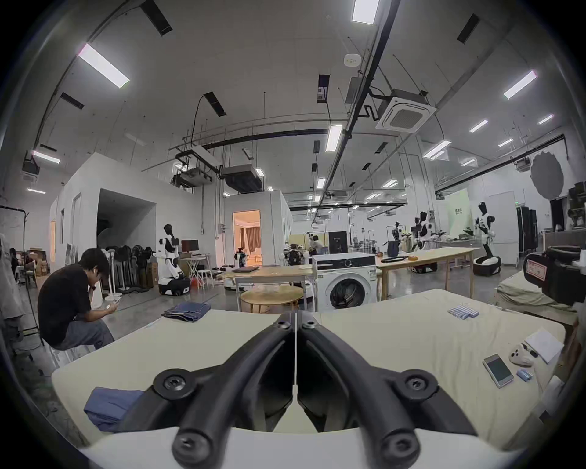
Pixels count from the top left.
<question>What's the z-distance of the point at (289,127) from the camera?
A. 3.24m
B. 5.69m</question>
<answer>B.</answer>
<question>Tell me the distance from the camera to the point at (208,101).
A. 3.83m
B. 1.95m</question>
<answer>A.</answer>
<question>Need depth of the point at (417,210) from the camera.
A. 3.96m
B. 5.60m
C. 7.91m
D. 2.81m</question>
<answer>B.</answer>
<question>Which is closer: the point at (175,219), the point at (239,321)?
A. the point at (175,219)
B. the point at (239,321)</question>
<answer>B.</answer>
<question>Work out how far the point at (276,112) is from the camera's viewpoint.
A. 4.87m
B. 3.07m</question>
<answer>A.</answer>
